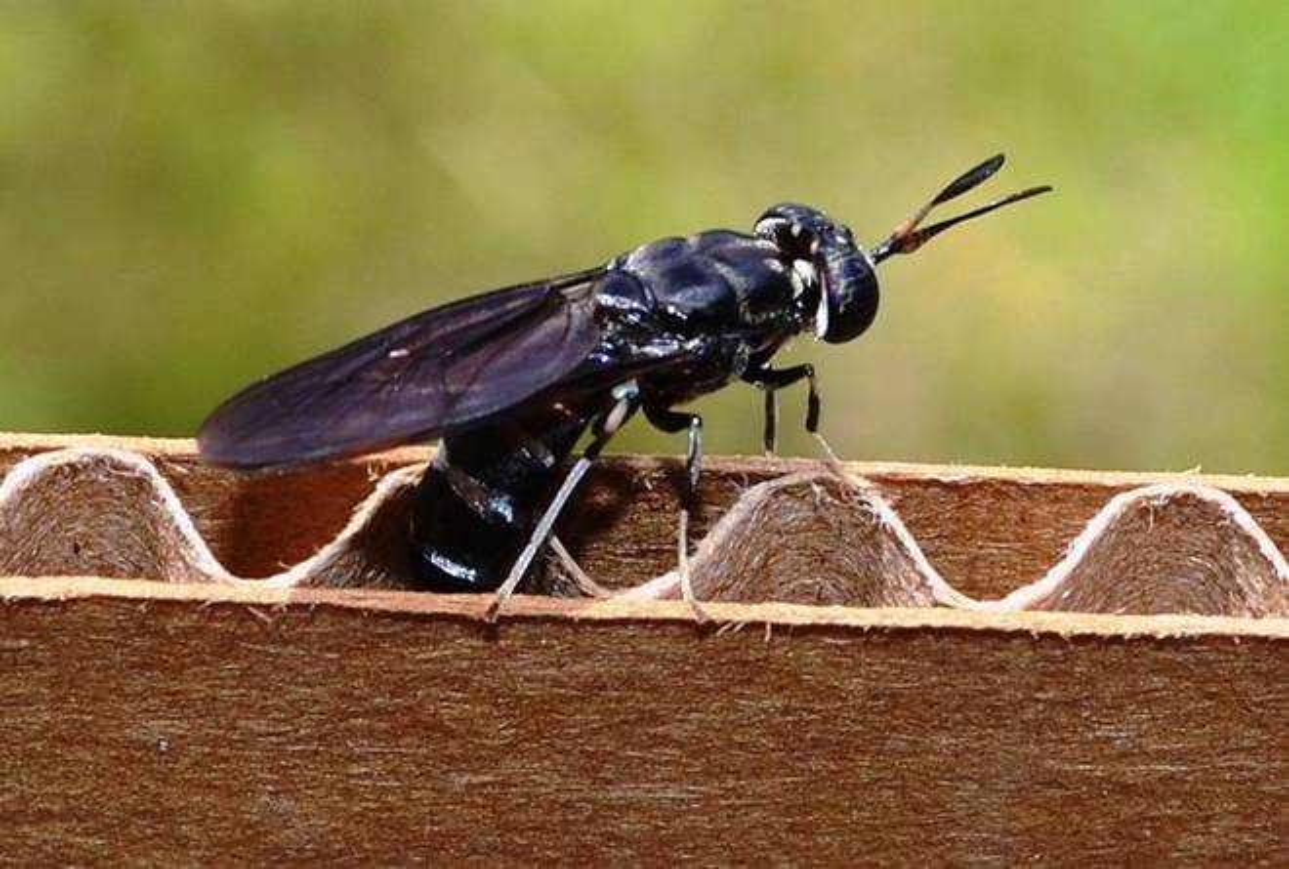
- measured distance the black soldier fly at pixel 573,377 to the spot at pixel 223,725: 12 mm
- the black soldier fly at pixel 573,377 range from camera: 67 mm
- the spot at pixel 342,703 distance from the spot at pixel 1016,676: 13 mm
